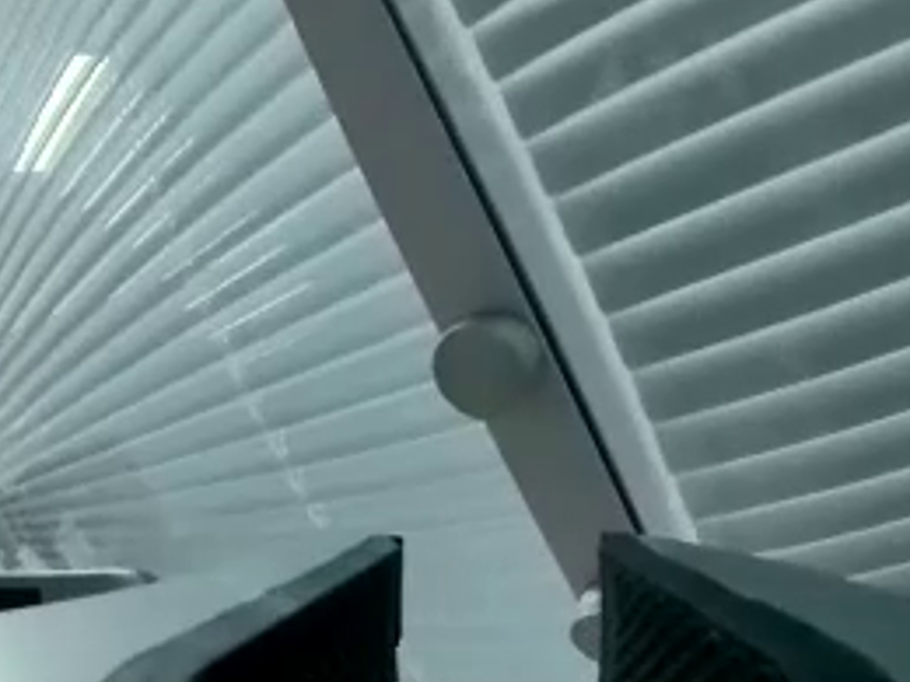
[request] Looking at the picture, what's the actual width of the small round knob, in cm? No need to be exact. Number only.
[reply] 4
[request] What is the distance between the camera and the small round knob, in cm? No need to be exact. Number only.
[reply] 16
